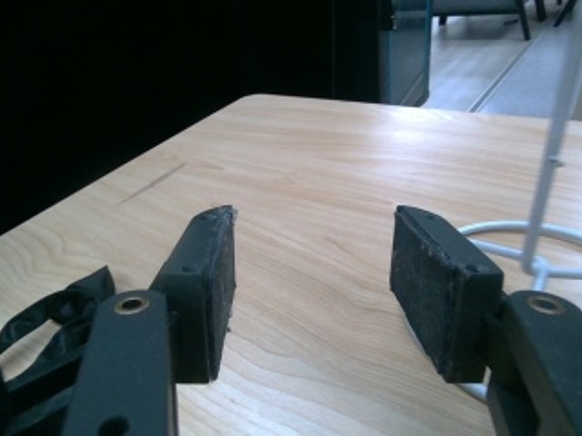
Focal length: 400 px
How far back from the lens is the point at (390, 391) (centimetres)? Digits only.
18.7

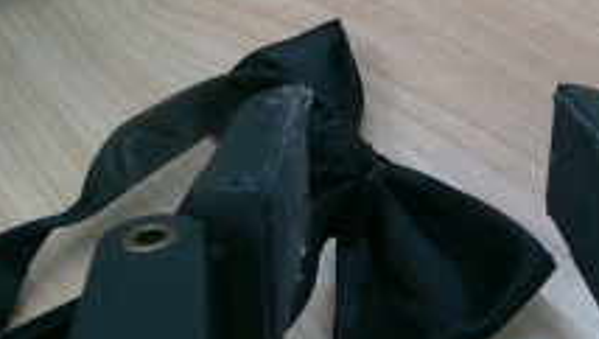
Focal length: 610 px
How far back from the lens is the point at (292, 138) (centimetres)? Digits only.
8.8

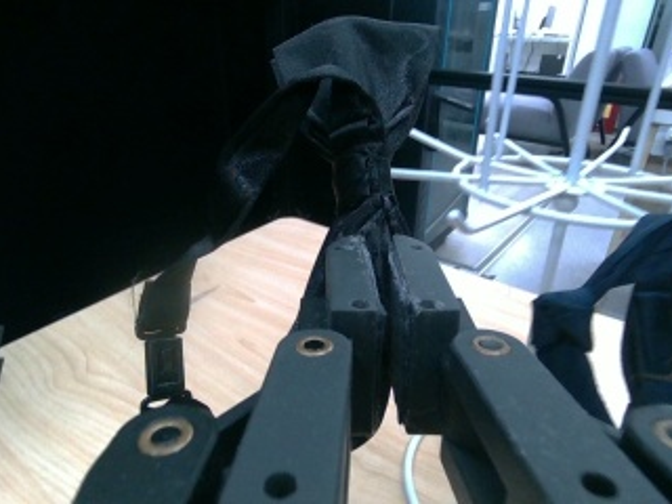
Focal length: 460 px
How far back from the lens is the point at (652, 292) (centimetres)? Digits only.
15.2

